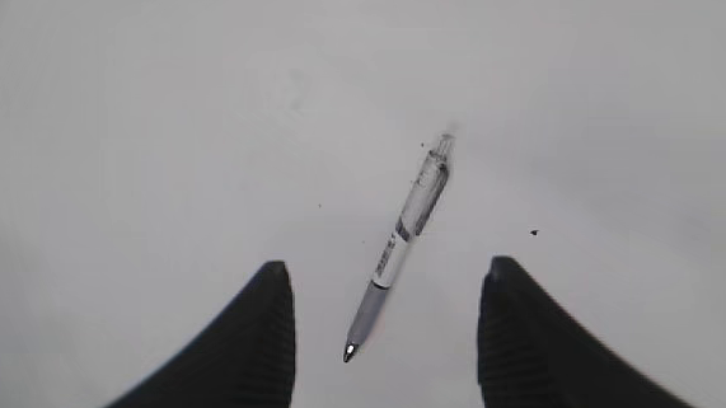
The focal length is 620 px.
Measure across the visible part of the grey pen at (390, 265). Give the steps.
Real size ≈ 15.2 cm
Edges: (345, 361), (452, 136)
Size in pixels = √((452 - 345)² + (361 - 136)²) = 249 px
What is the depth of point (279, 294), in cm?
10.1
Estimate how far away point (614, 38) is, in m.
0.312
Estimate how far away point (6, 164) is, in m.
0.443
